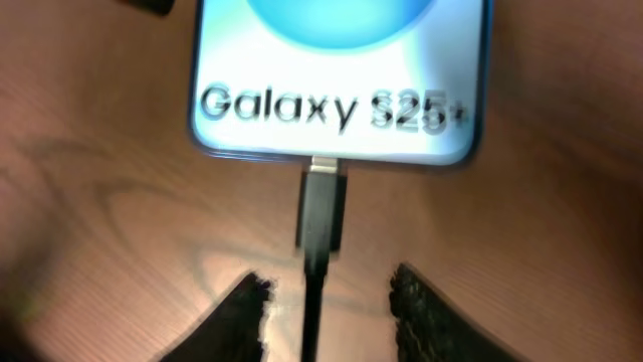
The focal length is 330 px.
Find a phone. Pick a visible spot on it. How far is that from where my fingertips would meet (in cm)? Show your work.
Where the fingertips would meet: at (317, 299), depth ≈ 9.5 cm
Phone: at (345, 79), depth ≈ 7.8 cm
Forward = object depth - fingertip depth = 7.8 - 9.5 = -1.7 cm
Right of the fingertips ≈ 0.7 cm
Down from the fingertips ≈ -5.9 cm
Total distance = √(forward² + right² + down²) = √((-1.7)² + 0.7² + (-5.9)²) = 6.2 cm
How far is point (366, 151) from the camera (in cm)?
7.8
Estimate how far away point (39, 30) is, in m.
0.360
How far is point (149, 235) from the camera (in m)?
0.305
